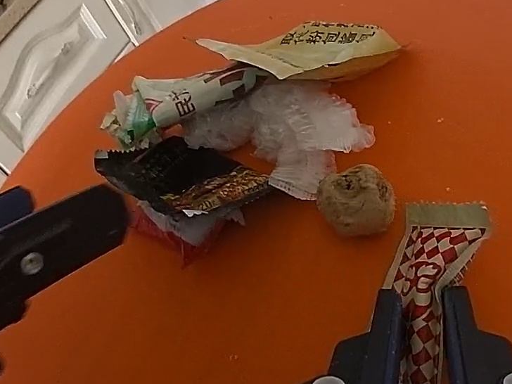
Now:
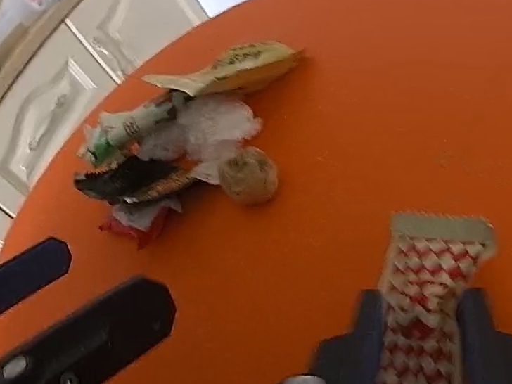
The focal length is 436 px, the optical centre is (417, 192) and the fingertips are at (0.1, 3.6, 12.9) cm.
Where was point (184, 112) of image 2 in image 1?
[257, 96]
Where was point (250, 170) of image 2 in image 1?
[368, 198]
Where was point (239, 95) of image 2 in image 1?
[326, 84]
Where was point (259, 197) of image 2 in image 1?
[372, 230]
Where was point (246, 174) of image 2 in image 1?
[363, 202]
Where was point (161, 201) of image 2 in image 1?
[221, 211]
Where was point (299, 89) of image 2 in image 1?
[406, 91]
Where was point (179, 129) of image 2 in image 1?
[248, 115]
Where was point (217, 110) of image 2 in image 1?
[309, 103]
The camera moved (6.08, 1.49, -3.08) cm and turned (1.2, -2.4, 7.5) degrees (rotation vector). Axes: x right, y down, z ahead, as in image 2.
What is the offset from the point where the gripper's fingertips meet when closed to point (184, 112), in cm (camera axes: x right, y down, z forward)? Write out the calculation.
Match in image 1: (257, 96)
Lens distortion: too large to triangulate
Estimated depth ≈ 21.3 cm
Right of the camera ≈ -12.9 cm
Down from the camera ≈ -4.4 cm
Offset = (right, down, depth) − fingertips = (-12.9, -4.4, 21.3) − (0.1, 3.6, 12.9) = (-13.0, -8.0, 8.4) cm
If I closed now, would that point be between the fingertips? no
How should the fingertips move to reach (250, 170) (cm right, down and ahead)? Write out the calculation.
Match in image 1: (368, 198)
Lens distortion: small
With the camera's turn undone = (368, 198) rotated by (-1.2, 2.4, -7.5) degrees = (388, 212)
Parallax in x = 388 − 250 = 138 px
Pixels from centre = 388 − 417 = -29 px
Depth = (focal length × move right − pixels from centre × move ahead) ÷ parallax = (436 × 6.08 − (-29) × (-3.08)) ÷ 138 = (2650.88 − 89.32) ÷ 138 = 2561.56 ÷ 138 = 18.6 cm
Right of the camera ≈ -7.6 cm
Down from the camera ≈ -1.0 cm
Offset = (right, down, depth) − fingertips = (-7.6, -1.0, 18.6) − (0.1, 3.6, 12.9) = (-7.7, -4.6, 5.7) cm
If I closed now, would that point be between the fingertips? no
